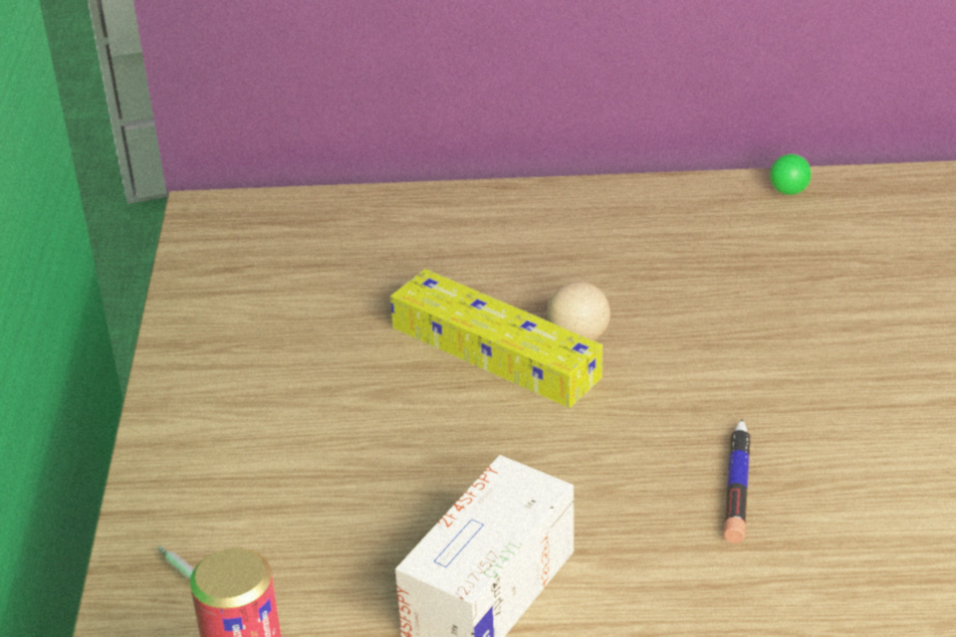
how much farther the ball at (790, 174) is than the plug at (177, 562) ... 0.3 m
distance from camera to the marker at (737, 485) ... 1.3 m
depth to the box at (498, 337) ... 1.5 m
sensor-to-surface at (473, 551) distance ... 1.2 m
